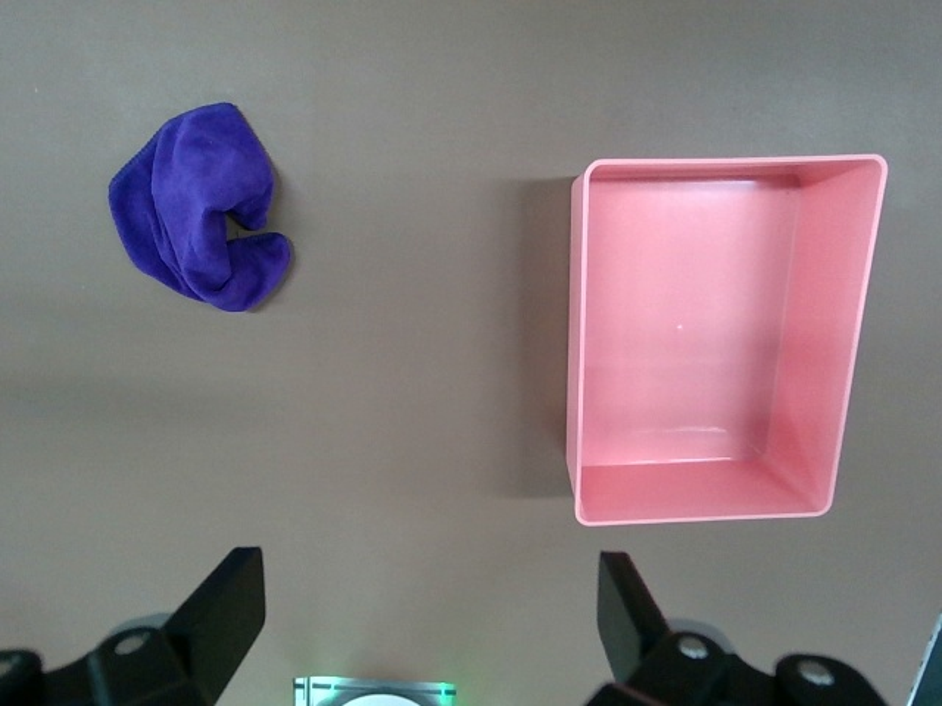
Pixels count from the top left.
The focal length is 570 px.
Input: My fingers vs the cloth @ (199, 205): how far apart, left to right?
(a) right by 211 mm
(b) left by 211 mm
Output: b
Input: How far do I need to slide sideways to line up with the empty pink bin @ (576, 340)?
(a) left by 105 mm
(b) right by 105 mm
Output: b
Input: What's the approach-axis offset to the empty pink bin @ (576, 340) from the fingertips?
(a) 186 mm
(b) 351 mm
Output: b
Input: Given the gripper's current pointing direction, how far ahead of the fingertips is the cloth @ (199, 205)?
(a) 216 mm
(b) 470 mm
(c) 319 mm
Output: c
